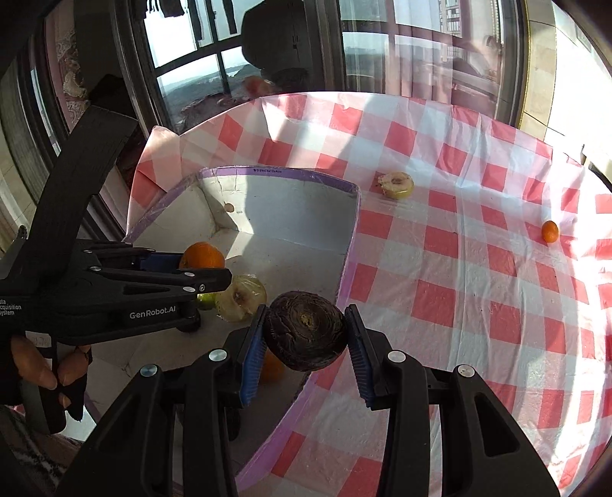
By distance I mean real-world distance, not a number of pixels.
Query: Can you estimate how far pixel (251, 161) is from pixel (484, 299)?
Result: Estimated: 465 mm.
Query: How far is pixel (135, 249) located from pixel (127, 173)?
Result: That's roughly 1900 mm.
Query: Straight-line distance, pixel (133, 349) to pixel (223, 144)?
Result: 362 mm
